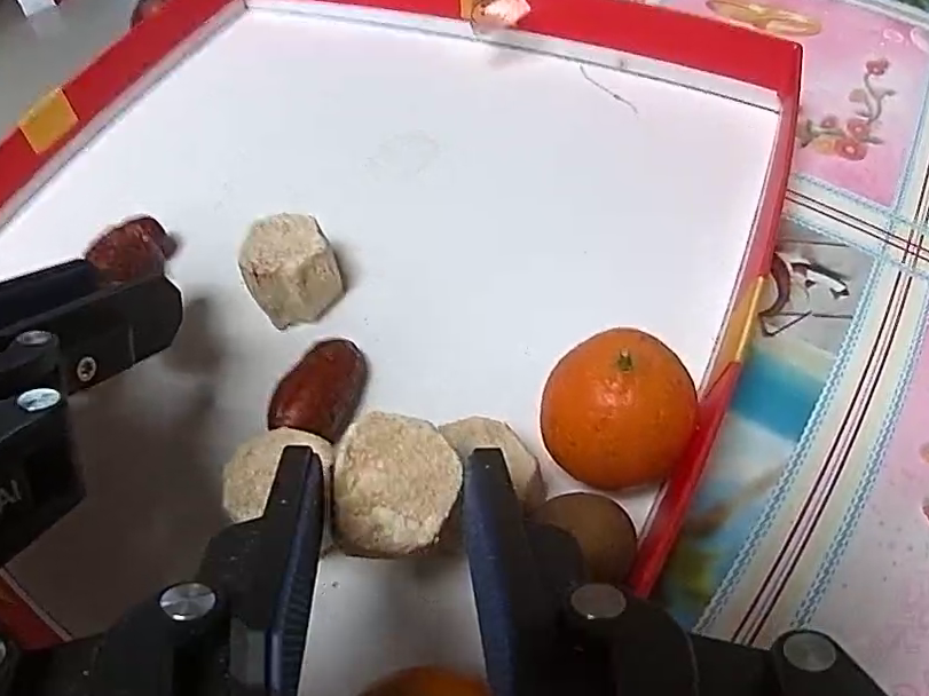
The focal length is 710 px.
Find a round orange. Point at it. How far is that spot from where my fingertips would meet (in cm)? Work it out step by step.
Where the fingertips would meet: pixel (398, 478), depth ≈ 12.9 cm
Round orange: pixel (619, 406), depth ≈ 12.9 cm
Ahead = object depth - fingertip depth = 12.9 - 12.9 = 0.0 cm
Right of the fingertips ≈ 4.2 cm
Down from the fingertips ≈ -1.3 cm
Straight-line distance = √(ahead² + right² + down²) = √(0.0² + 4.2² + (-1.3)²) = 4.4 cm
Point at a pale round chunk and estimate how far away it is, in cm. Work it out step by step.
Pixel: (396, 468)
Edges: (396, 556), (400, 415)
Span in the image = √((400 - 396)² + (556 - 415)²) = 141 px
Real span ≈ 2.6 cm
Depth = focal length · real span / span in the image = 710 · 2.6 / 141 = 13.1 cm
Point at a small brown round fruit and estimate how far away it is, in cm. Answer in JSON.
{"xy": [606, 520], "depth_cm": 12.5}
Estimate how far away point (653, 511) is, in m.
0.136
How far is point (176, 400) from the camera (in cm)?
18.5
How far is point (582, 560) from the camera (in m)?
0.090
